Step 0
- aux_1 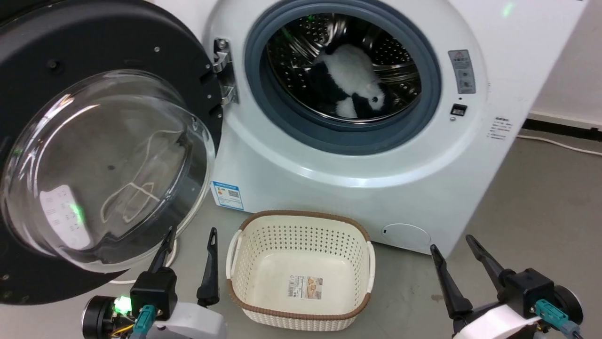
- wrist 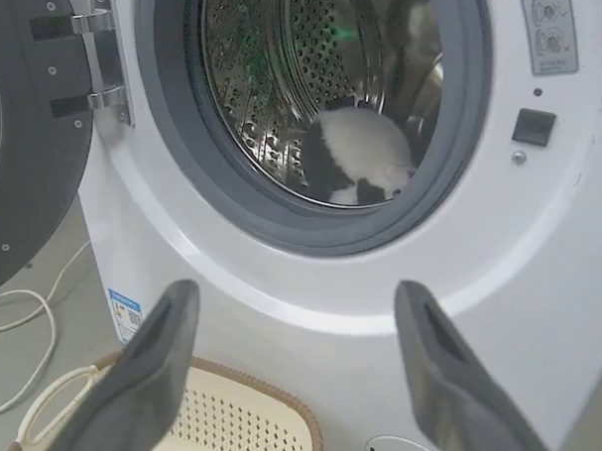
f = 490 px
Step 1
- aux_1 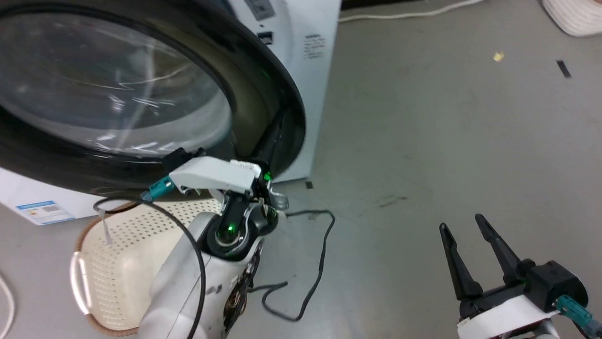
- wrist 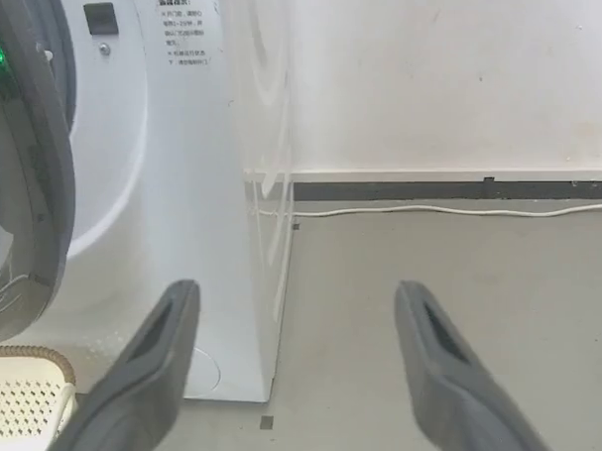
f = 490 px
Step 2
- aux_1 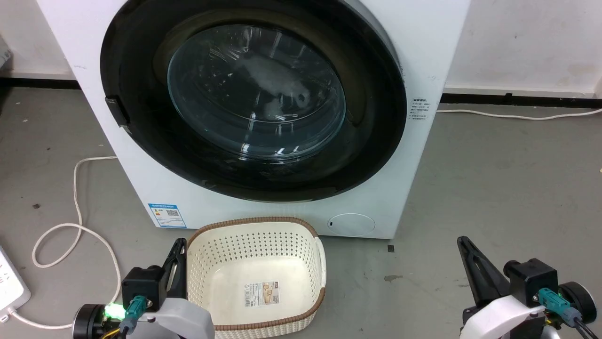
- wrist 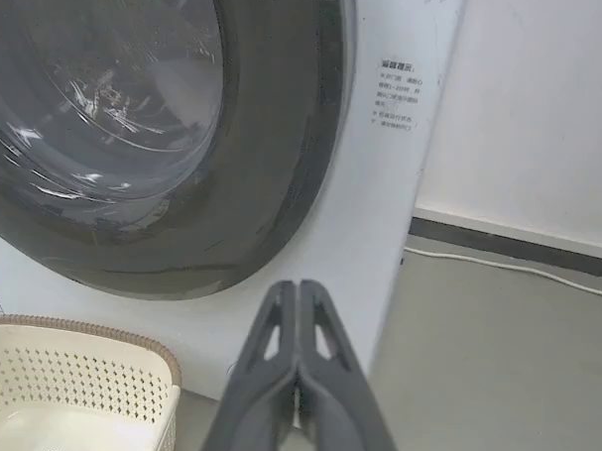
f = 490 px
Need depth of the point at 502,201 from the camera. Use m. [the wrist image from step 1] 1.012 meters.
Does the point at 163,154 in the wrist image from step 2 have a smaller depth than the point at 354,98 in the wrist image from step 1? Yes.
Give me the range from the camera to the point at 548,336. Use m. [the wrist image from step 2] 0.823 meters.
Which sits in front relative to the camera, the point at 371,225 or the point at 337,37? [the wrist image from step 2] The point at 337,37.
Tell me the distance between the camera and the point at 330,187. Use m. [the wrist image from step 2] 0.403 meters.
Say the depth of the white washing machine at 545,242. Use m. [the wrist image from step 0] 0.336 meters.
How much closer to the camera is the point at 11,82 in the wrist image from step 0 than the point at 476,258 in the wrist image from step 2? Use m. 0.534 meters.
